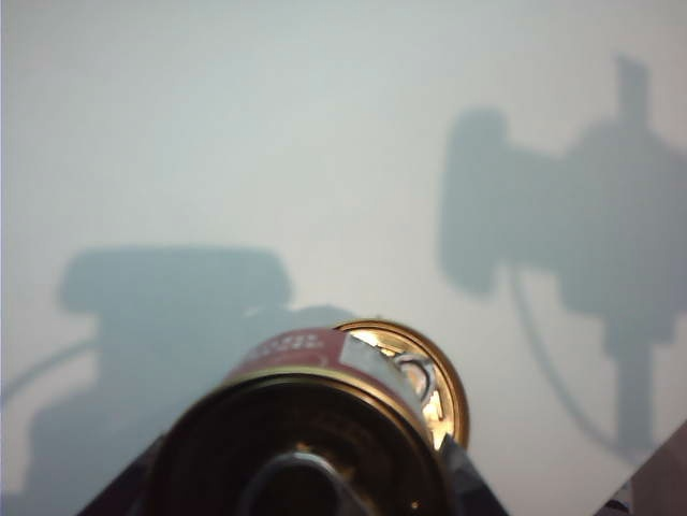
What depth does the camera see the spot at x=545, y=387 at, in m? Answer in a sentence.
I'd estimate 0.216 metres.
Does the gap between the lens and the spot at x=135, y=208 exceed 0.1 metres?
yep
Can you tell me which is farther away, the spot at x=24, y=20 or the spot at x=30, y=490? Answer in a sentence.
The spot at x=24, y=20 is further away.
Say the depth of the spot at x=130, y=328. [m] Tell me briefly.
Roughly 0.187 metres from the viewpoint.
